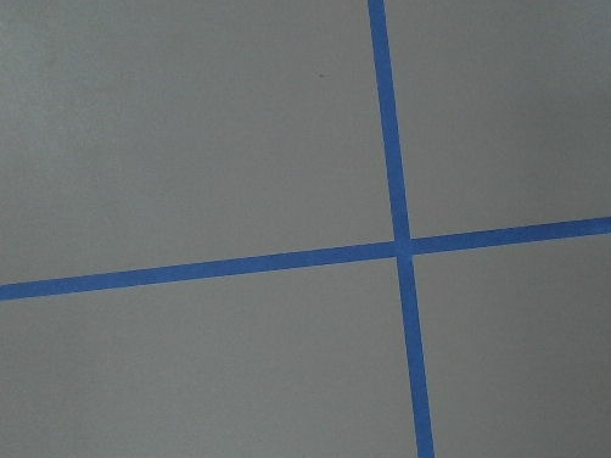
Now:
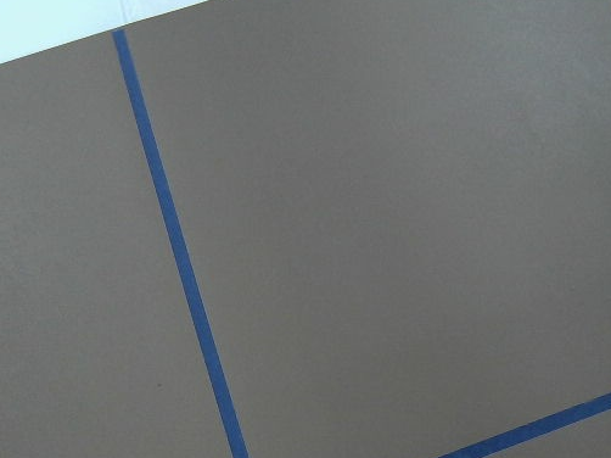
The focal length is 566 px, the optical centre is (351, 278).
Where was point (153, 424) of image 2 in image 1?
[310, 116]
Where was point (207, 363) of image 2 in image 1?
[377, 64]
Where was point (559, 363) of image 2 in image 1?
out of view
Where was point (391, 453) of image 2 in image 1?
[555, 201]
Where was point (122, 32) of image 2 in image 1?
out of view
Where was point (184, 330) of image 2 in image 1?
[358, 23]
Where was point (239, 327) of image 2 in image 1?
[418, 31]
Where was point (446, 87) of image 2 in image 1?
out of view
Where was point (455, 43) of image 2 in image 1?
out of view
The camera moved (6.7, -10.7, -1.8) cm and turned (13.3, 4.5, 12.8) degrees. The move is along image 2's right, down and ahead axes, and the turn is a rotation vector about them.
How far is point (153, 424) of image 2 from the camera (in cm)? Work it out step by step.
Same point in image 1: (310, 116)
Lens distortion: small
With the camera's turn undone = (310, 116) rotated by (-13.3, -4.5, -12.8) degrees = (248, 267)
Shift in y = 267 - 424 = -157 px
Pixels from centre = 267 - 278 = -11 px
Depth = (focal length * move down - pixels from centre * move ahead) / shift = (566 * (-10.7) - (-11) * (-1.8)) / (-157) = (-6056.2 - 19.8) / (-157) = -6076 / (-157) = 38.7 cm
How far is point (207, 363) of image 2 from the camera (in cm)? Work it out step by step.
Same point in image 1: (377, 64)
Lens distortion: small
With the camera's turn undone = (377, 64) rotated by (-13.3, -4.5, -12.8) degrees = (301, 208)
Shift in y = 208 - 363 = -155 px
Pixels from centre = 208 - 278 = -70 px
Depth = (focal length * move down - pixels from centre * move ahead) / shift = (566 * (-10.7) - (-70) * (-1.8)) / (-155) = (-6056.2 - 126) / (-155) = -6182.2 / (-155) = 39.9 cm
